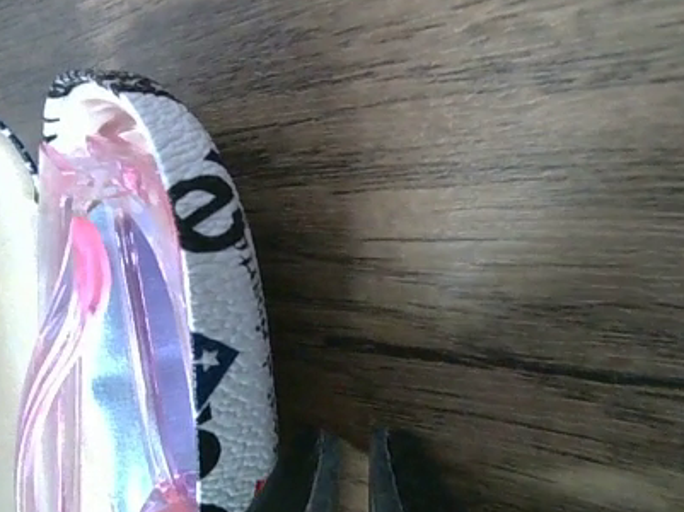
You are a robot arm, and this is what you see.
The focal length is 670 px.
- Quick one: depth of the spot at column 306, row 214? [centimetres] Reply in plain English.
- The distance from the camera to the spot at column 306, row 214 is 9.6cm.
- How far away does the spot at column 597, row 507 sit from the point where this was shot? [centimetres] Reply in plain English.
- The spot at column 597, row 507 lies at roughly 7.7cm from the camera.
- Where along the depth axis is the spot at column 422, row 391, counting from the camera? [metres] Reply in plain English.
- The z-distance from the camera to the spot at column 422, row 391 is 0.091m.
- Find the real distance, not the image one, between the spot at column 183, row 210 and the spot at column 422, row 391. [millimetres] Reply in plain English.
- The Euclidean distance from the spot at column 183, row 210 to the spot at column 422, row 391 measures 41mm.
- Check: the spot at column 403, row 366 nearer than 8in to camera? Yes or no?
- yes
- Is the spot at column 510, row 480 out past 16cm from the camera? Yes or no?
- no
